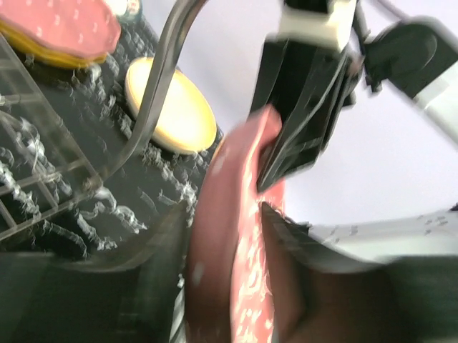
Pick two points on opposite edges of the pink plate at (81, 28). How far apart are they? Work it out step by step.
Real size ≈ 14.6 cm
Opposite edges: (17, 29), (120, 29)
Size in pixels = 120 − 17 = 103 px
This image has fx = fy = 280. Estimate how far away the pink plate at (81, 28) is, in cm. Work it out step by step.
Depth = focal length × real size / size in pixels = 280 × 14.6 / 103 = 39.7 cm
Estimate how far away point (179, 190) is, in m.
0.48
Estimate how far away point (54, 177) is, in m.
0.32
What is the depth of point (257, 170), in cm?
21.7
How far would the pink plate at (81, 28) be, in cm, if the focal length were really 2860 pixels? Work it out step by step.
Depth = focal length × real size / size in pixels = 2860 × 14.6 / 103 = 405.4 cm
